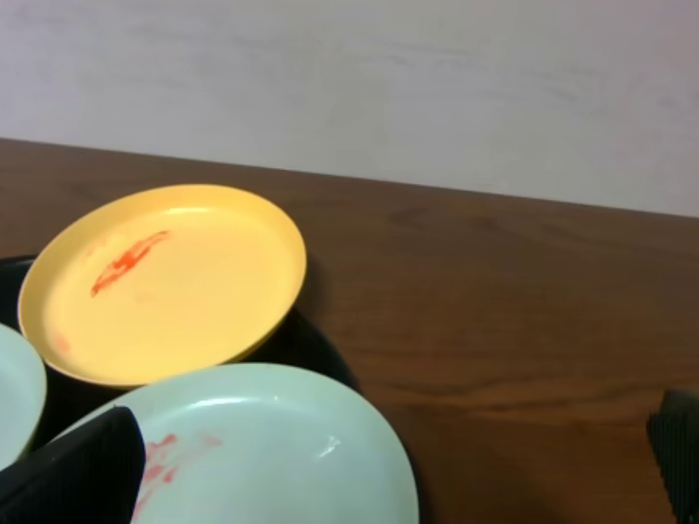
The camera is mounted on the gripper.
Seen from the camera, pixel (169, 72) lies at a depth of 574 mm.
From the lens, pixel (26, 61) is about 584 mm away.
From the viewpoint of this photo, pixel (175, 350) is 327 mm away.
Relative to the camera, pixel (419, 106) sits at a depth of 568 mm.
